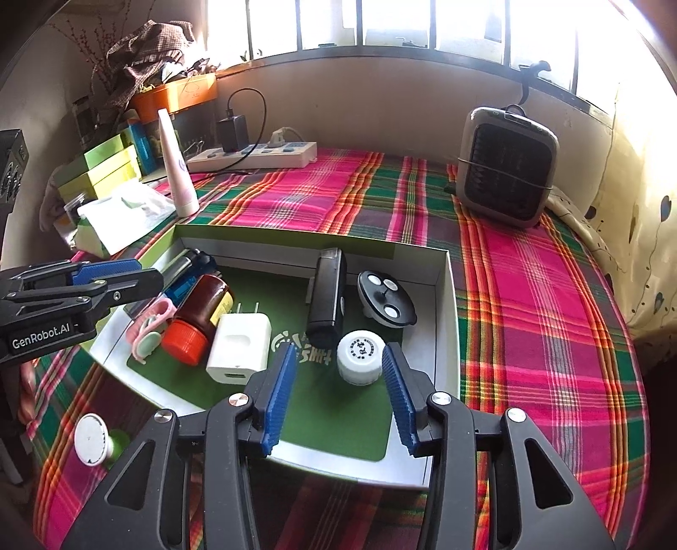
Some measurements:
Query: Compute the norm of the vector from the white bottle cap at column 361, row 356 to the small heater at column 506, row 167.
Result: ~10.1 inches
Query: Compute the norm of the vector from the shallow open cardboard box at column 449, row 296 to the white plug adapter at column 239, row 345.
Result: ~5.0 inches
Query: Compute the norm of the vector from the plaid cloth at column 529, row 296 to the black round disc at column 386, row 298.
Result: ~5.6 inches
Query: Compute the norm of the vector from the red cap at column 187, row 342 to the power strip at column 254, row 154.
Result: ~14.3 inches
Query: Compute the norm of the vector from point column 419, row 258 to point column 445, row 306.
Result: ~1.7 inches
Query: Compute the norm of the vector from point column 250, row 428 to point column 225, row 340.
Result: ~3.1 inches
